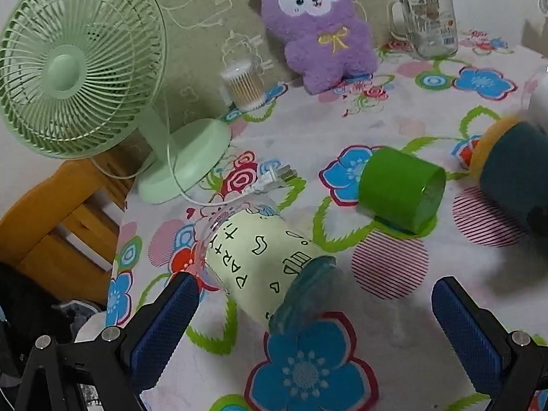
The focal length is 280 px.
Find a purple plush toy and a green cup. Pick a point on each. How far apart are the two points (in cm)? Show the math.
Purple plush toy: pixel (307, 10), depth ≈ 32.4 cm
Green cup: pixel (401, 187), depth ≈ 17.5 cm
Offset across the image ≈ 25.5 cm
Depth offset = 32.4 − 17.5 = 14.9 cm
Distance = √(offset across the image² + depth offset²) = √(25.5² + 14.9²) = 29.5 cm
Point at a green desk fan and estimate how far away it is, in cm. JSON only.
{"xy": [88, 92], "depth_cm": 19.2}
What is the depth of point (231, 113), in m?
0.451
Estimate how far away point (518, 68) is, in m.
0.295
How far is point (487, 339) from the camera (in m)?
0.065
